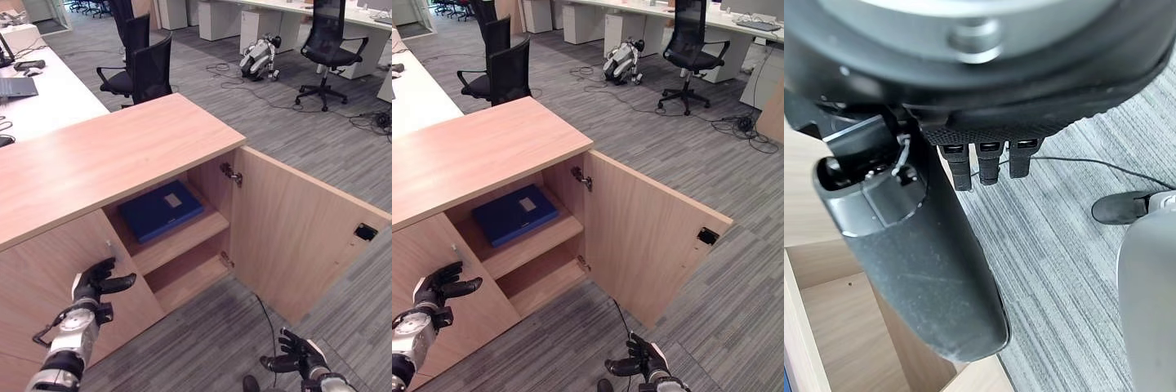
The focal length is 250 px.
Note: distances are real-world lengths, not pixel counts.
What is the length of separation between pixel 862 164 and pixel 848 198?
1.1cm

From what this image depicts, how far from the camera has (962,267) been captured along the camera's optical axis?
0.248ft

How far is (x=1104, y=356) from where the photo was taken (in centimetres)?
59.1

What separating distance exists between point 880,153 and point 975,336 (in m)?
0.069

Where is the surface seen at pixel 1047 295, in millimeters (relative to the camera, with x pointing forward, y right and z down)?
(652, 172, 259)

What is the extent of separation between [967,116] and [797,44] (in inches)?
1.39

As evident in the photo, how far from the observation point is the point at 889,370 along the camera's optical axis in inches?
27.91

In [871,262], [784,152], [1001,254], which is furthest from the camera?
[1001,254]

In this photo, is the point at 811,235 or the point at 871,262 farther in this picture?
the point at 811,235

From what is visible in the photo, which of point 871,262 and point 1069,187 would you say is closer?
point 871,262

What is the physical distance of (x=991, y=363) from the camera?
679mm

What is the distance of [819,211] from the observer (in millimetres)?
432

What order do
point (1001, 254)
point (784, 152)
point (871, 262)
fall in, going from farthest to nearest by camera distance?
point (1001, 254)
point (784, 152)
point (871, 262)

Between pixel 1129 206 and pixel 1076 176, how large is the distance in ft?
0.420

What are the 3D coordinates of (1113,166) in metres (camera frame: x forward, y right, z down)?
(0.580, 0.292, -0.065)

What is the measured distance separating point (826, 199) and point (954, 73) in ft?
0.130

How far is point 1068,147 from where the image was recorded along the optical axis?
0.626 m

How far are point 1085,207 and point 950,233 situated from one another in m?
0.597

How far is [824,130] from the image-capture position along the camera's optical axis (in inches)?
2.20

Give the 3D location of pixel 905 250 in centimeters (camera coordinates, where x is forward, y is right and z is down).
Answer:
(6.4, -2.0, 1.4)

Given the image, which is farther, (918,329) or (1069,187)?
(1069,187)

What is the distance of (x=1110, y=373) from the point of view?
1.920 feet

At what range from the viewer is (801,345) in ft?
1.332
